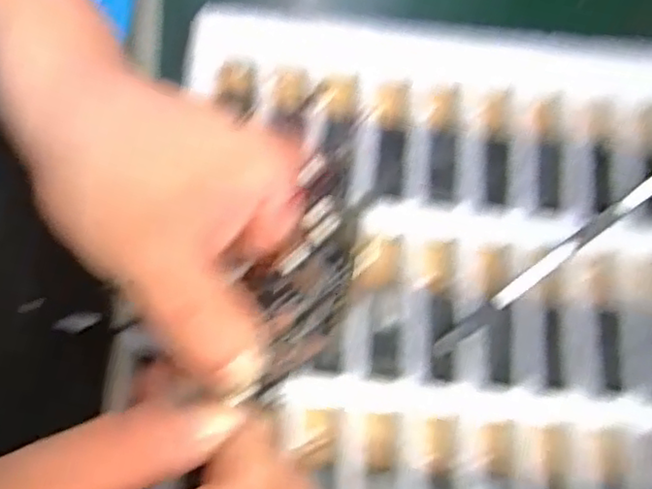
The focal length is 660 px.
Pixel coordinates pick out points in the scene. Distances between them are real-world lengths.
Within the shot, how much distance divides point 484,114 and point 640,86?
0.076 metres

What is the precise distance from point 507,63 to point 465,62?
0.067 ft

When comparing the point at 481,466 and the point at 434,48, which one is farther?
the point at 434,48

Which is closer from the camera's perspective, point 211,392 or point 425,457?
point 211,392

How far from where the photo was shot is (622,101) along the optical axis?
331mm

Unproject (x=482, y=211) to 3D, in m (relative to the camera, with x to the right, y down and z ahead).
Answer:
(0.071, -0.015, 0.306)

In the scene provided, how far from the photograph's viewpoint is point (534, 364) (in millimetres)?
294

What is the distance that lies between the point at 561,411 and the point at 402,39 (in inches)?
7.25

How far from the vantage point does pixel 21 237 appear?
12.04 inches

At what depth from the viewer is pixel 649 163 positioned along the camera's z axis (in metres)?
0.321

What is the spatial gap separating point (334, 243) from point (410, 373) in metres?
0.111

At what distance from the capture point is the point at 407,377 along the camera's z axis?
11.20 inches

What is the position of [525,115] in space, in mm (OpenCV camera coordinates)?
(96, -62, 329)

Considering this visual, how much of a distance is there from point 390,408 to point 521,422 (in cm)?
5.6

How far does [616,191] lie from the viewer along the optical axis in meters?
0.311

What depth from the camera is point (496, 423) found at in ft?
0.938

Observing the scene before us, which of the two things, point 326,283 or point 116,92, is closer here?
point 326,283

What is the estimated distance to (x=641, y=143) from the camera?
1.075 feet

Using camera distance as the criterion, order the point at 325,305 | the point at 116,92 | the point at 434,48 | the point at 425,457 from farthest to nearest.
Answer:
the point at 434,48
the point at 425,457
the point at 116,92
the point at 325,305

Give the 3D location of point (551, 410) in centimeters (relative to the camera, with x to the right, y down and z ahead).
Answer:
(9.6, 7.1, 29.0)

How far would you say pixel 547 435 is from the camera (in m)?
0.288

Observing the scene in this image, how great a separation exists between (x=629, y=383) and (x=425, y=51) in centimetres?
17.7

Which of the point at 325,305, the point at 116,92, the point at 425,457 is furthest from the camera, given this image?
the point at 425,457
